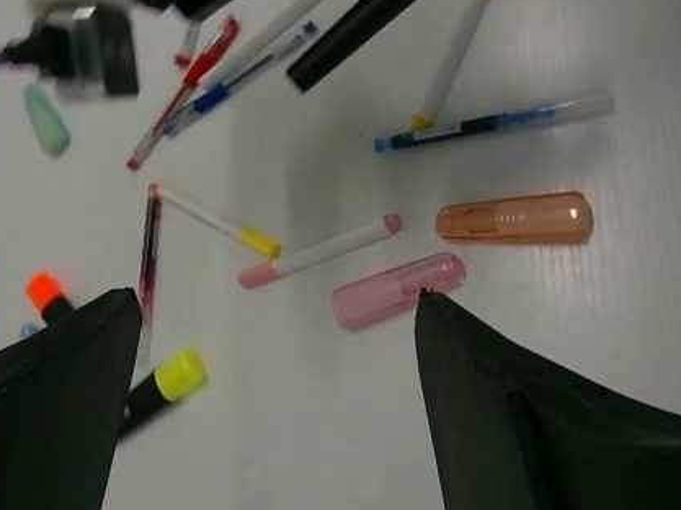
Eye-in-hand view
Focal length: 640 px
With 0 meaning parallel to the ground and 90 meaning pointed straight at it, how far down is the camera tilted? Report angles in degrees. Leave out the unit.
62
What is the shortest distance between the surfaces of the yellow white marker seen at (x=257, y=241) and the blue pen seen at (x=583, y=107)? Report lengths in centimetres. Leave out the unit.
9.3
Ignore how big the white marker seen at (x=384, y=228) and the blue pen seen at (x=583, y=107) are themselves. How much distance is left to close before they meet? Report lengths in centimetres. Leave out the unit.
4.2
